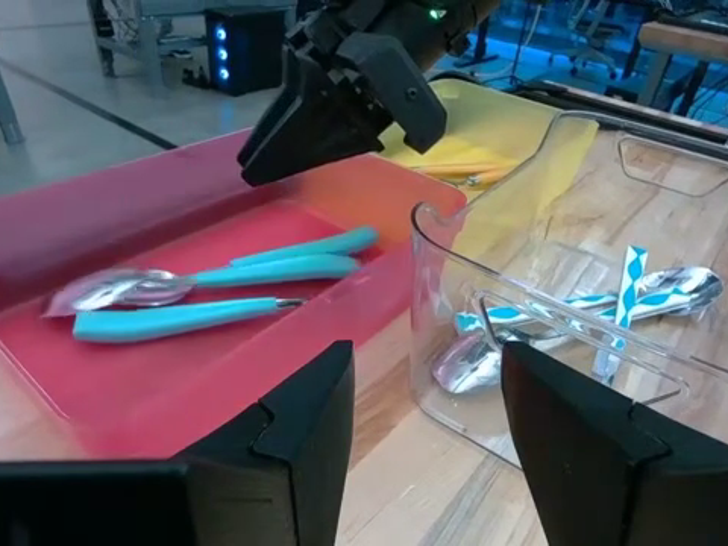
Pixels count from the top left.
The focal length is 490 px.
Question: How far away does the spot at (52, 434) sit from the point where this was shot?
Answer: 23.1 centimeters

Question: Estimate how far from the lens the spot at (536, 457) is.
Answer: 8.6 centimeters

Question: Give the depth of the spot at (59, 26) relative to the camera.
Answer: 390.4 centimeters

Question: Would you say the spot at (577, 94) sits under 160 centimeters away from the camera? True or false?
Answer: true

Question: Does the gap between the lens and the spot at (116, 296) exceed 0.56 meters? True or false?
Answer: false

